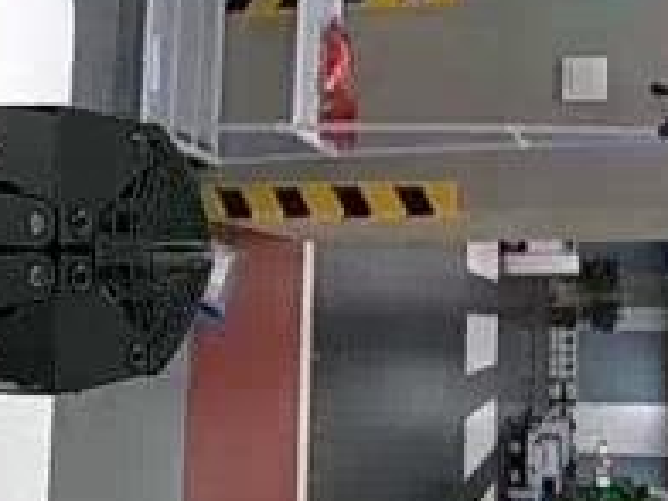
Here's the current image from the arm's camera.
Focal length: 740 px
(1) Checking: how far is the surface at (305, 168) from my camera right now? I need it in m.
Solution: ~2.20 m
(2) I'd like to know which is nearer the camera: the surface at (322, 431) or the surface at (628, 141).
Solution: the surface at (628, 141)
(3) From the surface at (305, 168), how far is the surface at (322, 431)? I need it in m.
Solution: ~1.62 m
(4) what is distance of the surface at (335, 345) to the camera
I need it in m.
Solution: ~3.58 m
(5) How much is the distance from the surface at (97, 417) to the surface at (536, 478)? I need it in m.
Solution: ~8.05 m
(6) For this photo, is the surface at (97, 417) or the surface at (536, 478) closer to the camera?
Solution: the surface at (97, 417)
(7) How distant is the surface at (475, 103) from the surface at (335, 345)? I need it in m.
Solution: ~1.79 m
(8) At what distance from the camera does the surface at (475, 103) appear? I need it in m.
Solution: ~2.05 m
